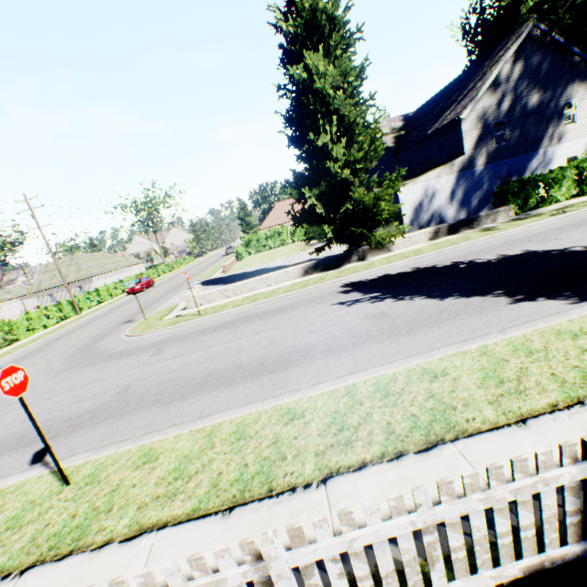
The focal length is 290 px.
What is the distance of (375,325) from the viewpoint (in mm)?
8336

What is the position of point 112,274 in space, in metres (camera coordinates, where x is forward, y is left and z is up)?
(55.19, 34.06, 3.54)

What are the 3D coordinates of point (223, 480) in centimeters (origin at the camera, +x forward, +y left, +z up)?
(430, 103, -274)

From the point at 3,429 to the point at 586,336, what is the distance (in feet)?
46.2

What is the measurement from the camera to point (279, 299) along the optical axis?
46.8 ft

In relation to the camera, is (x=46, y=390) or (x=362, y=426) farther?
(x=46, y=390)

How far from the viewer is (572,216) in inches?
564

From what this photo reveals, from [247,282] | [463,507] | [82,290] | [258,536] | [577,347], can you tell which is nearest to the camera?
[463,507]

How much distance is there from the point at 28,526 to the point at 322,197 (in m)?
15.7

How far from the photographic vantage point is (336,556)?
7.35 ft

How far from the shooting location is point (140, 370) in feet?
32.6

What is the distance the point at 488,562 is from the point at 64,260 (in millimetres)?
66782

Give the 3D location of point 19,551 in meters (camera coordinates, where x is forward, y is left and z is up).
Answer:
(4.05, 3.78, -3.57)

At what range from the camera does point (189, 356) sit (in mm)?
9961

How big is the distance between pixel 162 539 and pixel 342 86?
17.9 metres

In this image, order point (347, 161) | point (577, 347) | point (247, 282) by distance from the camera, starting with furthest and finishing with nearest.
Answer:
point (247, 282)
point (347, 161)
point (577, 347)

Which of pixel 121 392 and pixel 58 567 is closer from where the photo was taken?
pixel 58 567

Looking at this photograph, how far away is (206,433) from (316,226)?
43.3ft

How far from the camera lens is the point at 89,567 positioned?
3572 mm

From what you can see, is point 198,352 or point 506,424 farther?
point 198,352

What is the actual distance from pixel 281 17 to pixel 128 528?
2025 centimetres

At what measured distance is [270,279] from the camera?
1722 centimetres

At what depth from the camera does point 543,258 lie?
32.4ft
